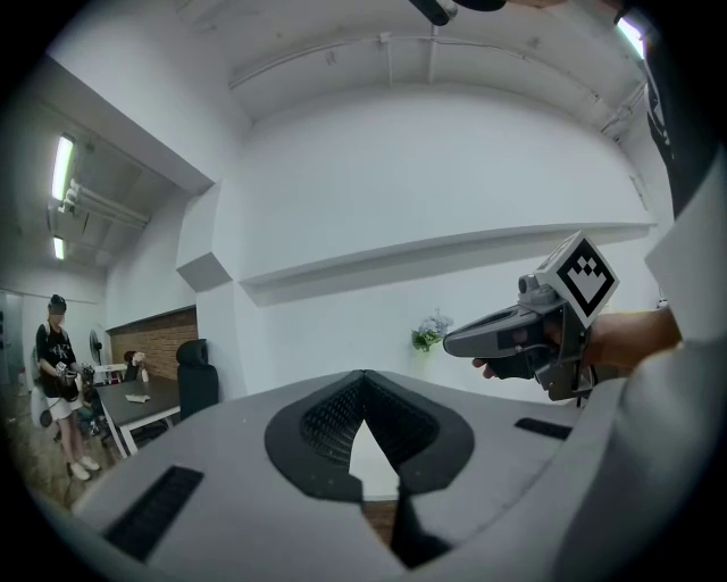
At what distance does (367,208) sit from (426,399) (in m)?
0.850

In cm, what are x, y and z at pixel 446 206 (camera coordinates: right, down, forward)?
(40.4, -39.7, 73.5)

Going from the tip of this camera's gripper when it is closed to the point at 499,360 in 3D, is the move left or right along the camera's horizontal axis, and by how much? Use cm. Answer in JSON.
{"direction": "right", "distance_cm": 16.6}

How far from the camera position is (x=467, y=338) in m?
0.164

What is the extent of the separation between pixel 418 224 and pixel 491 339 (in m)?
0.705

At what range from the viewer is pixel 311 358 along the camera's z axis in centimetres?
92.0

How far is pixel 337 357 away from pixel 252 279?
65.6 centimetres

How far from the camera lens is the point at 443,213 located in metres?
0.734

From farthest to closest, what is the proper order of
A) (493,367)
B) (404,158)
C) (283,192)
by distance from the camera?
(283,192), (404,158), (493,367)

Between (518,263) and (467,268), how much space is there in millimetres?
348

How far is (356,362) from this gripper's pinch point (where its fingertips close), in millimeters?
845

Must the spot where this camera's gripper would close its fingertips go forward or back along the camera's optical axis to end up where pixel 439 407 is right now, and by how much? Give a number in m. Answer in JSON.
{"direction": "back", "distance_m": 0.045}

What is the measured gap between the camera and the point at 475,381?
760mm

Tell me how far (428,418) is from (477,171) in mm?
1138

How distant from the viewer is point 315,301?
957 mm

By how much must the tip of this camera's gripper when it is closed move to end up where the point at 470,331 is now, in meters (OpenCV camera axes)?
(0.111, -0.006, 0.059)

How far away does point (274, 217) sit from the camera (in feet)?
2.901

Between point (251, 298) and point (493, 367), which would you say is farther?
point (251, 298)

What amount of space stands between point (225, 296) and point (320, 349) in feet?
2.112

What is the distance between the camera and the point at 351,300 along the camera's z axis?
924mm

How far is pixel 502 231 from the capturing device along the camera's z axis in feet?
2.366

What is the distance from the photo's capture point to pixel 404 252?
89.8 centimetres

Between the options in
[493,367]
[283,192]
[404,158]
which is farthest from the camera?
[283,192]

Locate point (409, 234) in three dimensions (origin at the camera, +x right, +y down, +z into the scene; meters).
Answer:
(0.210, -0.245, 0.747)

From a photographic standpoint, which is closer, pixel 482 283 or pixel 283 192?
pixel 482 283

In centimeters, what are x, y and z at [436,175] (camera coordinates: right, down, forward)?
(38.3, -58.9, 76.1)

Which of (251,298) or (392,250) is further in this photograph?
(251,298)
